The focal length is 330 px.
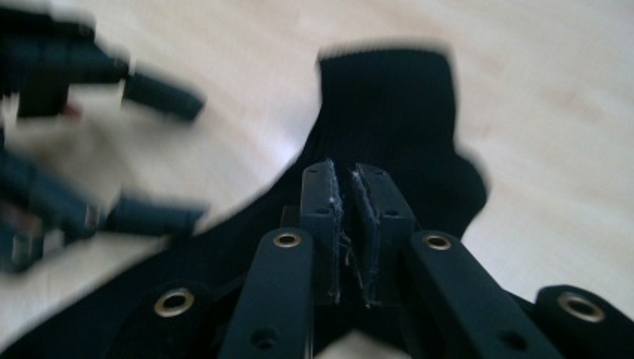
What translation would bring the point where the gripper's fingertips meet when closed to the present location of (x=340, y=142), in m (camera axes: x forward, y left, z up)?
(0.078, -0.005, 0.028)

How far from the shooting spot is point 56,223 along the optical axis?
11.4 centimetres

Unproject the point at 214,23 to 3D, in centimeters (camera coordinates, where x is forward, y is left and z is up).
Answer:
(25.5, 8.0, 12.3)

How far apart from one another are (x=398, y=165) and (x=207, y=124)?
0.118 metres

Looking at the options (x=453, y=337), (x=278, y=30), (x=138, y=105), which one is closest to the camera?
(x=453, y=337)

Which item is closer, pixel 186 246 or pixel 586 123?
pixel 186 246

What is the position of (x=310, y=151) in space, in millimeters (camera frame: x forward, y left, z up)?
(190, 4, 16)

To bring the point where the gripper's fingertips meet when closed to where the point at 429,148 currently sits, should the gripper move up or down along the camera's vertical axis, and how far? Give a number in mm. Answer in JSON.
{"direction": "up", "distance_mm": 24}

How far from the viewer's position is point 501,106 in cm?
21.1

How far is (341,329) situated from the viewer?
5.17 inches

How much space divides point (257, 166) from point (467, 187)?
0.115 meters

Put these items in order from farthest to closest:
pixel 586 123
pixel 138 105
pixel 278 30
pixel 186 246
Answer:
pixel 278 30, pixel 586 123, pixel 138 105, pixel 186 246

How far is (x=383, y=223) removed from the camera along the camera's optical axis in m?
0.075

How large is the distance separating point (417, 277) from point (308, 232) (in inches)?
1.08

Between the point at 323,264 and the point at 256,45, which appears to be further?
the point at 256,45

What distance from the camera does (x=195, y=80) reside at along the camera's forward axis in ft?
0.728

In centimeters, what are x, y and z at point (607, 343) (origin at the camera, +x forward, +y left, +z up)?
(4.8, -4.3, -2.4)

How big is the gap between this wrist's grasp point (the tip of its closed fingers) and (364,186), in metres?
0.020

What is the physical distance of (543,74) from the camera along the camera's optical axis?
0.228 metres

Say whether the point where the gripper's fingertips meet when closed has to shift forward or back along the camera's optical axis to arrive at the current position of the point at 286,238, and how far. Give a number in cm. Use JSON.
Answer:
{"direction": "back", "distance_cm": 3.9}

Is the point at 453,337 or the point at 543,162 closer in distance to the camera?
the point at 453,337

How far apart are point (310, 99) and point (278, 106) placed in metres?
0.021

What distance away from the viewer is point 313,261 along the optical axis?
0.223 feet

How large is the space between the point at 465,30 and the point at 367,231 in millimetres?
238

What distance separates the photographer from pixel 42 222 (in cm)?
11.3

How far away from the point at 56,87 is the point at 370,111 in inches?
6.14

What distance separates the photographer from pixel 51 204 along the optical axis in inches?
4.42
